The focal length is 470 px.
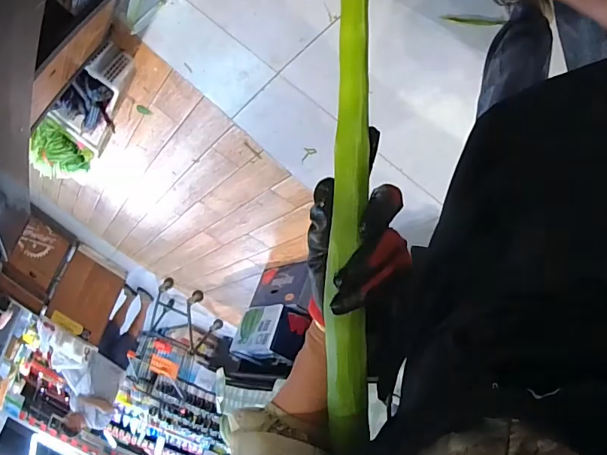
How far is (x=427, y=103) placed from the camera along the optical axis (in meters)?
1.19

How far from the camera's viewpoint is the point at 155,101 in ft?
5.52

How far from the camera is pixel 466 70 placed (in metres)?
1.07

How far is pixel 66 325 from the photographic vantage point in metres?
3.44

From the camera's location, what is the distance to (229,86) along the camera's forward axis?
4.868 feet

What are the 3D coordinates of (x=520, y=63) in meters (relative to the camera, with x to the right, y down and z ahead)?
(0.356, -0.275, 0.680)

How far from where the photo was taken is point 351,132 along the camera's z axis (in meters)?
0.32

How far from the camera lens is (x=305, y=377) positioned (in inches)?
15.31

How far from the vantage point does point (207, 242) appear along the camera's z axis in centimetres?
266.2

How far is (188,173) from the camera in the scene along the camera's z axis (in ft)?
6.71
